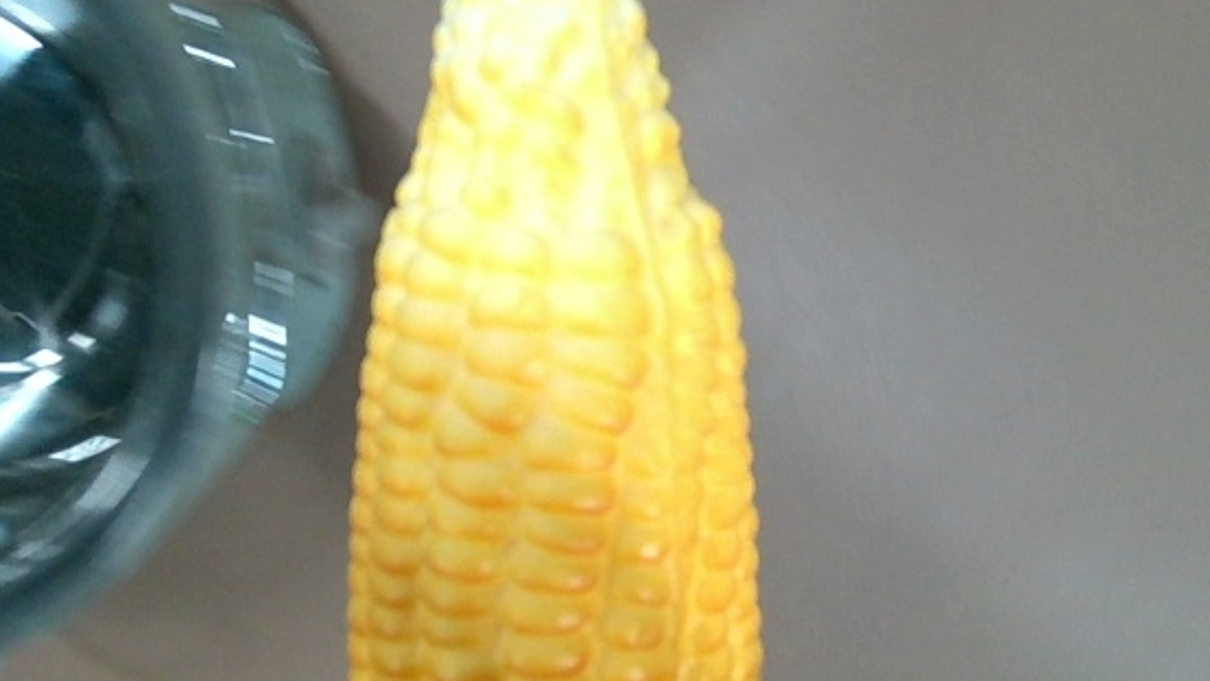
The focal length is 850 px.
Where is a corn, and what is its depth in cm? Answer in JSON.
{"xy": [558, 653], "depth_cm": 9.0}
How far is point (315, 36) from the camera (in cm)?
30.4
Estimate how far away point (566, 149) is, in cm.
9.2
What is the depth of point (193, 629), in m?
0.364
